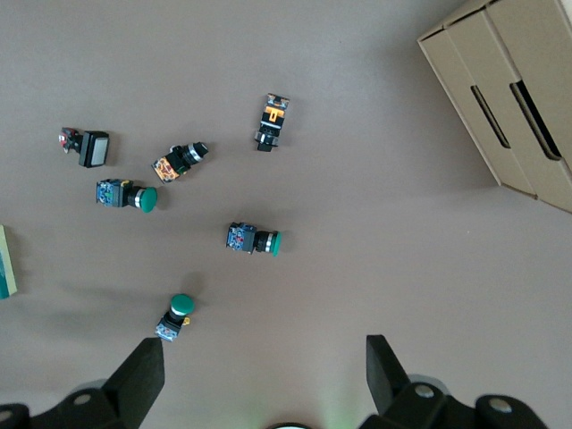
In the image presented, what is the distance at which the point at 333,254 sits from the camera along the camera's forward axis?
21.53 inches

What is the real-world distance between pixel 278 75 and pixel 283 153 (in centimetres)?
10.5

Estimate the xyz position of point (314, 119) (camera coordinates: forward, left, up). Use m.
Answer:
(0.484, -0.036, 0.135)

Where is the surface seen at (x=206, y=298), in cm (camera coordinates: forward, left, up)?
(57.7, 13.6, -13.7)

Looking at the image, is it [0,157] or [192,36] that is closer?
[192,36]

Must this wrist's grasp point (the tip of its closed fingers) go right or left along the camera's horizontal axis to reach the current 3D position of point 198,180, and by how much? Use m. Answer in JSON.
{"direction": "left", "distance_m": 0.122}

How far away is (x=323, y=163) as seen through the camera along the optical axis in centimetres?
50.3

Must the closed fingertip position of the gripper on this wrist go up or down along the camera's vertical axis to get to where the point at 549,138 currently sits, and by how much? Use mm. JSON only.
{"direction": "up", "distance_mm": 134}

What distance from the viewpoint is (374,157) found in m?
0.499

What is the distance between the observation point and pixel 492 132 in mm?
421

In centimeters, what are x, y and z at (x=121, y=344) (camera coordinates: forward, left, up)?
(61.0, 29.5, -22.9)

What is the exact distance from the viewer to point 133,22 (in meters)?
0.452

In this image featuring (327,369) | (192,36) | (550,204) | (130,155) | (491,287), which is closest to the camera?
(550,204)

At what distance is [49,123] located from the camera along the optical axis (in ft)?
1.624

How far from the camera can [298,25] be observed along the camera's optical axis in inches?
17.66

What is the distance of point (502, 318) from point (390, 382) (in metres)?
0.576

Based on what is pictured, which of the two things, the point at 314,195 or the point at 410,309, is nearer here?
the point at 314,195

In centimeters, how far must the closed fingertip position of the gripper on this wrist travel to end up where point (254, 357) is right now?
49.1

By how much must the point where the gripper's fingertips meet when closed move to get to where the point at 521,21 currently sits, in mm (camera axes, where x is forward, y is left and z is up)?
(96, -187, 207)

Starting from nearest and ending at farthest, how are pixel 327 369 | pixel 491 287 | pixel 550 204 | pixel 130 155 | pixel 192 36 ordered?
1. pixel 550 204
2. pixel 192 36
3. pixel 130 155
4. pixel 491 287
5. pixel 327 369

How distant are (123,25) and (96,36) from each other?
0.041m

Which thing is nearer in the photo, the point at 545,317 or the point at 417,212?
the point at 417,212

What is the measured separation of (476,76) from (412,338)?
424 mm

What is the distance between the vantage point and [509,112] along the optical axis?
0.354 metres

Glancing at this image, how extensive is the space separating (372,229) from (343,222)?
0.046 metres

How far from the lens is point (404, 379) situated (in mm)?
115

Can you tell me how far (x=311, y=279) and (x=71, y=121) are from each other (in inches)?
16.87
